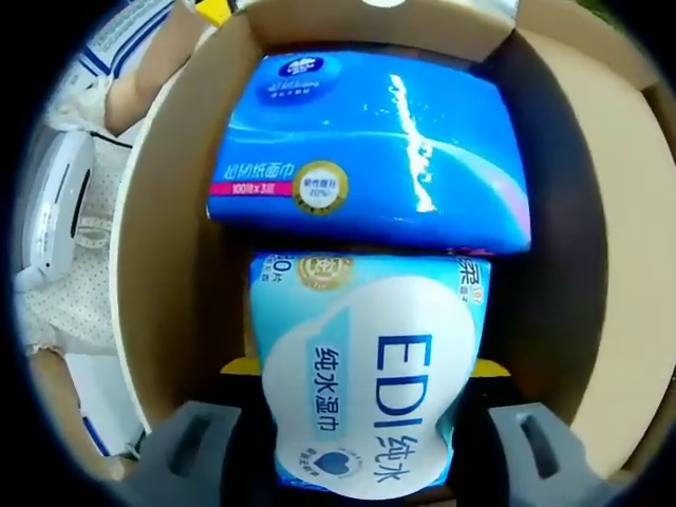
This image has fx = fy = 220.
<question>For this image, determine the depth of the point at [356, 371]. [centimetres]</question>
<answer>I'd estimate 6.3 cm.</answer>
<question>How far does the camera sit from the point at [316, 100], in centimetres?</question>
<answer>The point at [316, 100] sits about 6.8 cm away.</answer>
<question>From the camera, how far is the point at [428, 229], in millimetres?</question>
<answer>About 72 mm.</answer>
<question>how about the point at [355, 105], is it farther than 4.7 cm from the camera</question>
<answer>Yes.</answer>
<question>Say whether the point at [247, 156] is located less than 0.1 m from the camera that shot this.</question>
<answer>Yes.</answer>
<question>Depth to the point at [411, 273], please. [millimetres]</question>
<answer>I'd estimate 71 mm.</answer>
